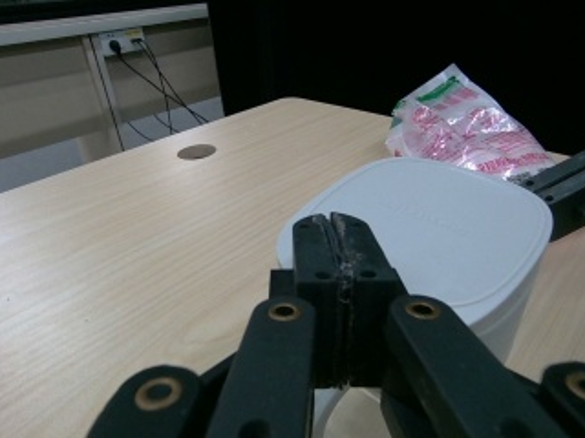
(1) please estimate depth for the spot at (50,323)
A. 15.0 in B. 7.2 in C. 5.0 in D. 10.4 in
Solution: D
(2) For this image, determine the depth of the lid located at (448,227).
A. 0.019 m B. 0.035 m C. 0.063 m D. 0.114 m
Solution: D
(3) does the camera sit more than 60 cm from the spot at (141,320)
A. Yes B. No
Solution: B
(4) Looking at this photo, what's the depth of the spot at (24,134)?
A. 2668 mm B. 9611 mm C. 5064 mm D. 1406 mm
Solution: D
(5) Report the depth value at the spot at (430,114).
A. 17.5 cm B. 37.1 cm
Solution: B
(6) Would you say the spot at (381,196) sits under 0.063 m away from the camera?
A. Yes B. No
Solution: B
